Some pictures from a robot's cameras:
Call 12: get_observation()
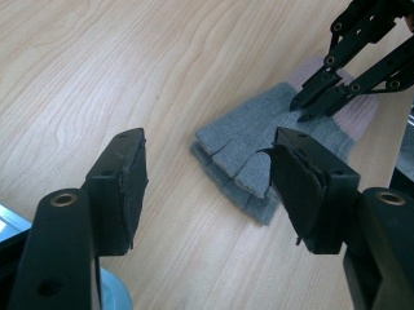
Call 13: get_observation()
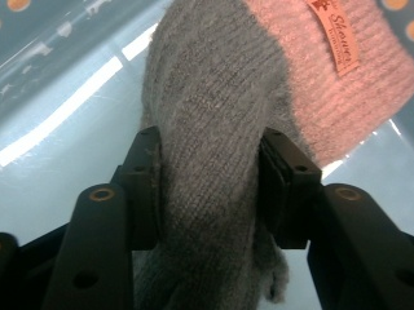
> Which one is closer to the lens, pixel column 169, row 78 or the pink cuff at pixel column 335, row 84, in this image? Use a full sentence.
Looking at pixel column 169, row 78 and the pink cuff at pixel column 335, row 84, what sits nearer the lens is pixel column 169, row 78.
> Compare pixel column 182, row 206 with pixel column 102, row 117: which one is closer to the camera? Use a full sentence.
Of pixel column 182, row 206 and pixel column 102, row 117, nearest the camera position is pixel column 182, row 206.
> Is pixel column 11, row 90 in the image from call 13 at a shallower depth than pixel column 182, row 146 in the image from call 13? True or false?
False
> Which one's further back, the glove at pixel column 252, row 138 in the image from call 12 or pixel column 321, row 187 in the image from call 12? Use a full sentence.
Between pixel column 321, row 187 in the image from call 12 and the glove at pixel column 252, row 138 in the image from call 12, the one that lies farther from the camera is the glove at pixel column 252, row 138 in the image from call 12.
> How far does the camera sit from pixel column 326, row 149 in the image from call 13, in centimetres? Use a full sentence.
As far as I can tell, pixel column 326, row 149 in the image from call 13 is 12.3 centimeters from the camera.
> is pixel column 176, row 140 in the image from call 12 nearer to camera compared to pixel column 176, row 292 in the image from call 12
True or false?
False
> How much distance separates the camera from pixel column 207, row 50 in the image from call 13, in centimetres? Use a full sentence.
Pixel column 207, row 50 in the image from call 13 sits 8.9 centimeters from the camera.
